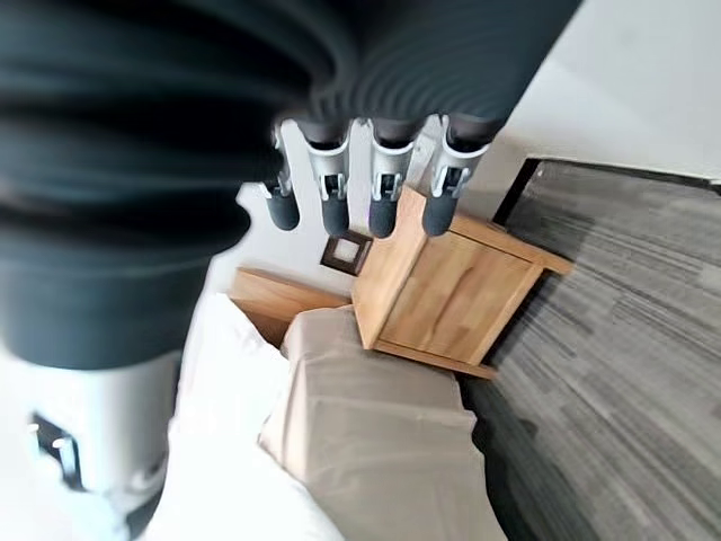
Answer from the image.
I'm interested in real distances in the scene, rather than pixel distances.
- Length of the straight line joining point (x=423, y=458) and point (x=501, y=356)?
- Roughly 42.9 cm.
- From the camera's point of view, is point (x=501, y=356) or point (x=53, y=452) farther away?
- Point (x=501, y=356).
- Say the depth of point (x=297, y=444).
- Roughly 62.2 cm.
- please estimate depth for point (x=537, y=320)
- Roughly 88.0 cm.
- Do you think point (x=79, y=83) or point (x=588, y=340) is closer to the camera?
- Point (x=79, y=83).
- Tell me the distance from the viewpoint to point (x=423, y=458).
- Roughly 65.8 cm.
